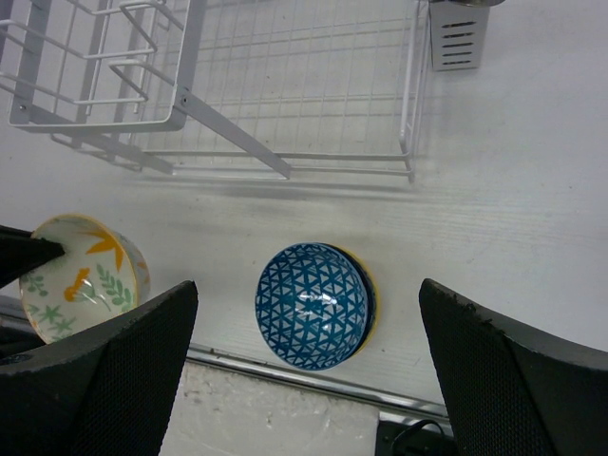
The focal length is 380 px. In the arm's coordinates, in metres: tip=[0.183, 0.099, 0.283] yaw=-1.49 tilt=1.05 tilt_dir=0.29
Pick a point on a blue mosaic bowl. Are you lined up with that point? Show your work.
Blue mosaic bowl: pixel (315, 298)
Spot straight below the gripper: (397, 283)
Gap right in the image ≈ -0.081 m
Gap up in the image ≈ -0.016 m
Image right, in the arm's axes = (cos(yaw), sin(yaw)) = (cos(-1.49), sin(-1.49)) = (0.081, -0.997)
Image up, in the arm's axes = (-sin(yaw), cos(yaw)) = (0.997, 0.081)
Move = gap right * image right + gap up * image up = -0.081 * (0.081, -0.997) + (-0.016) * (0.997, 0.081) = (-0.023, 0.079) m
New position = tip + move = (0.183, 0.099) + (-0.023, 0.079) = (0.160, 0.178) m
Distance to move = sqrt((-0.023)^2 + 0.079^2) = 0.082 m
Lined up (within 0.02 m)? 0.082 >= 0.02, so no
